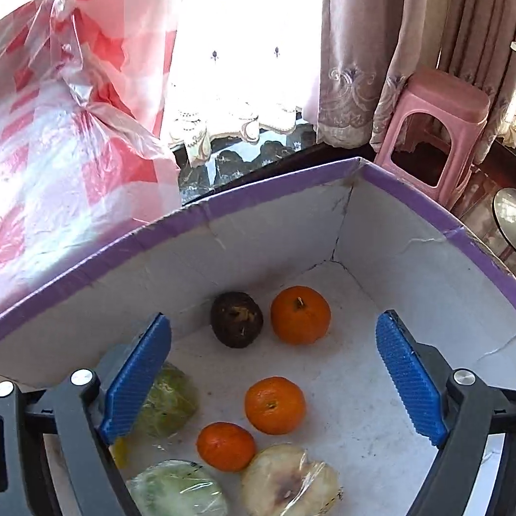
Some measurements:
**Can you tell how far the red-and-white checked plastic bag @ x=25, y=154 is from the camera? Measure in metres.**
Approximately 0.215m.

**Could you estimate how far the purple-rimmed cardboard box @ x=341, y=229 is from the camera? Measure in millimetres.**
Approximately 236mm.

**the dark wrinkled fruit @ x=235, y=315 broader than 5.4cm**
No.

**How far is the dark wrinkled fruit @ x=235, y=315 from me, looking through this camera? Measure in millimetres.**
Approximately 212mm.

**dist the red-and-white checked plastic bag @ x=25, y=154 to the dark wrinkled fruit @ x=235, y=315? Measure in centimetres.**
Approximately 25.8cm.

